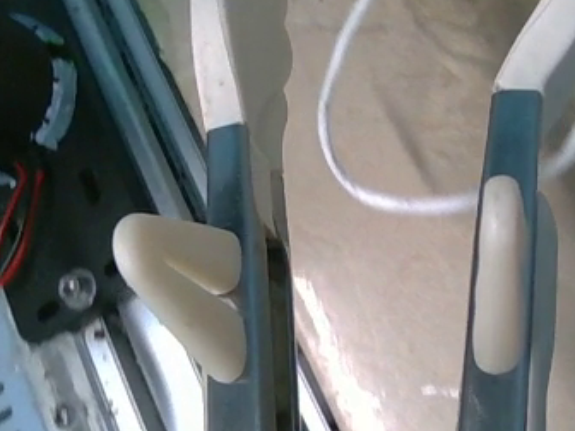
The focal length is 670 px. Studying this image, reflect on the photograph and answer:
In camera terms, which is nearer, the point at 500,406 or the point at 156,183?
the point at 500,406

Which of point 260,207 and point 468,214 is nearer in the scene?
point 260,207

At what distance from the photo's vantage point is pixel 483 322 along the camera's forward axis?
7.8 centimetres

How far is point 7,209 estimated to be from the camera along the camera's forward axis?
283 millimetres

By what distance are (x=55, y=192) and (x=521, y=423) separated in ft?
0.78

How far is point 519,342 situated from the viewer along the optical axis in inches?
3.02

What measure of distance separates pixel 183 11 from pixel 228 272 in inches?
8.48

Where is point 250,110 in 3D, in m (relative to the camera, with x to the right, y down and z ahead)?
(-0.005, -0.015, 0.101)

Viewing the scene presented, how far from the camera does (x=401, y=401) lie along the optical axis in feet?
0.70

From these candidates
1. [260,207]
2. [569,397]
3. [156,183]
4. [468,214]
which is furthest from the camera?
[156,183]

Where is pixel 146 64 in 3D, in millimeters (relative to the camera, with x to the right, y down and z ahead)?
(-57, -61, 285)

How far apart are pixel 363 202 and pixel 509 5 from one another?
8.2cm

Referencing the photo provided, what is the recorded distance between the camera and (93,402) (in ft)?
0.86

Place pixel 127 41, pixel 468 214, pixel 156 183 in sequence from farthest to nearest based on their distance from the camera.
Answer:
pixel 127 41
pixel 156 183
pixel 468 214

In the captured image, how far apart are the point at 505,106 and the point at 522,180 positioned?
0.01 meters

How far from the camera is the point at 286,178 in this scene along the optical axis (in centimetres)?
24.6

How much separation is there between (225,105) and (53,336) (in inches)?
7.78

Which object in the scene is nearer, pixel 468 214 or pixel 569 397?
pixel 569 397

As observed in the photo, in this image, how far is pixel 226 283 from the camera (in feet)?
0.29

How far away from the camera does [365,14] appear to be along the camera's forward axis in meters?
0.24

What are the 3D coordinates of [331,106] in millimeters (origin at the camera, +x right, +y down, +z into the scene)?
(16, -39, 244)

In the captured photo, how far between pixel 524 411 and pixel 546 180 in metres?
0.15

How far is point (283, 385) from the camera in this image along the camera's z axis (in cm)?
8.8
